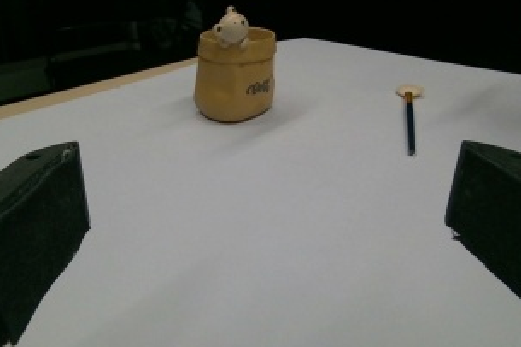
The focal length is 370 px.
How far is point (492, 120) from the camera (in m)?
0.38
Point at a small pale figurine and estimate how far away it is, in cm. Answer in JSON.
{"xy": [231, 28], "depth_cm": 31.8}
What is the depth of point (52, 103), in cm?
46.6
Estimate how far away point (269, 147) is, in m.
0.32
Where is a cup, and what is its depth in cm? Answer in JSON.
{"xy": [234, 74], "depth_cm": 34.4}
